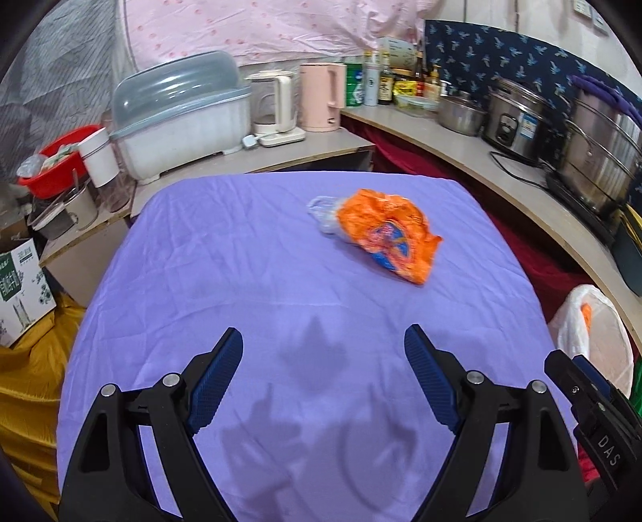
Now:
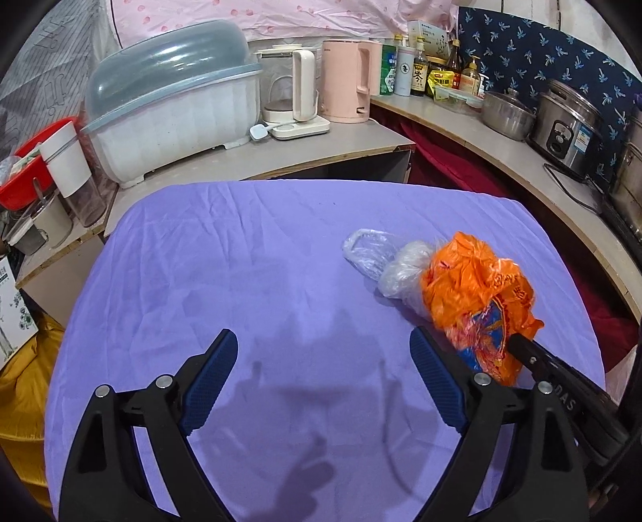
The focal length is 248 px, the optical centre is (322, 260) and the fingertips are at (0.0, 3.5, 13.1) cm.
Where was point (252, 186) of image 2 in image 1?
[247, 179]
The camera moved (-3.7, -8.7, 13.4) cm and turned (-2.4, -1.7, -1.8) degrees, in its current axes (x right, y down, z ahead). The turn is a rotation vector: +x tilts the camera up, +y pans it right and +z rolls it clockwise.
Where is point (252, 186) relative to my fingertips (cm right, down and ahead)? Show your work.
Same point in image 1: (247, 179)
Lens distortion: too large to triangulate
Depth ≈ 31.3 cm
Right of the camera ≈ -9.4 cm
Down from the camera ≈ -9.9 cm
From the fingertips = (right, down, depth) - fingertips = (-9.4, -9.9, 31.3) - (0.0, 3.5, 13.1) = (-9.4, -13.4, 18.2) cm
If I closed now, would that point be between the fingertips? no
